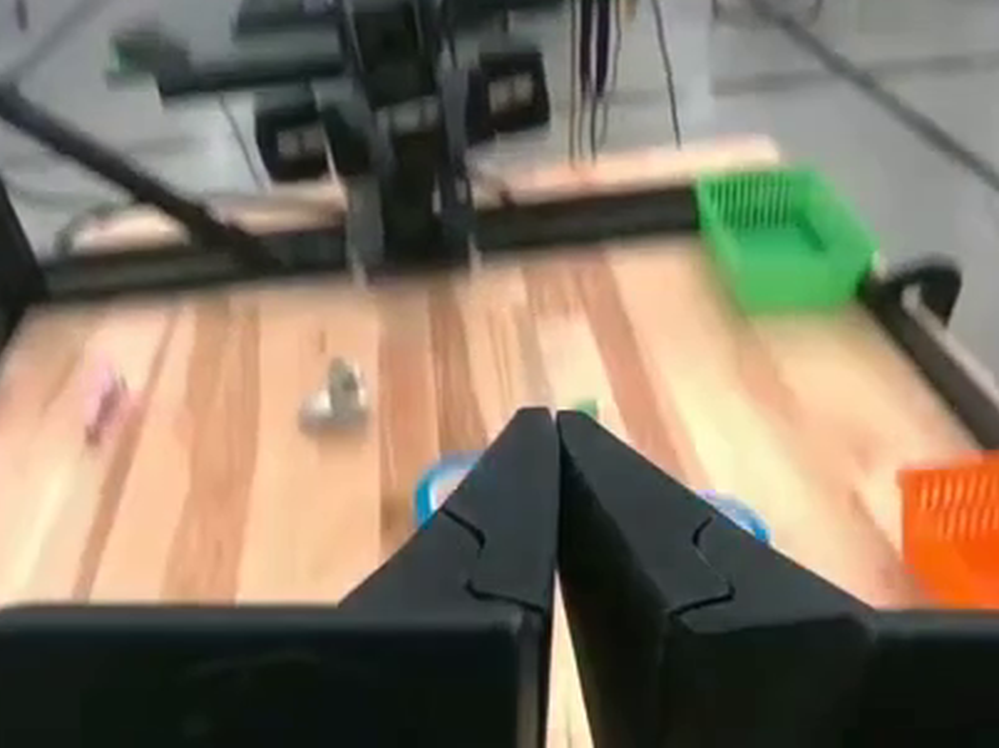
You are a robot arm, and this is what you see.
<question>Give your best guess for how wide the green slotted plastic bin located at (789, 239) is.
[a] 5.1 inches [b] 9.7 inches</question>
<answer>a</answer>
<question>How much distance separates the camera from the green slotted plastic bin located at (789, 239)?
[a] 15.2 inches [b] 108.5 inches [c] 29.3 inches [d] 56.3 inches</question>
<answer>c</answer>
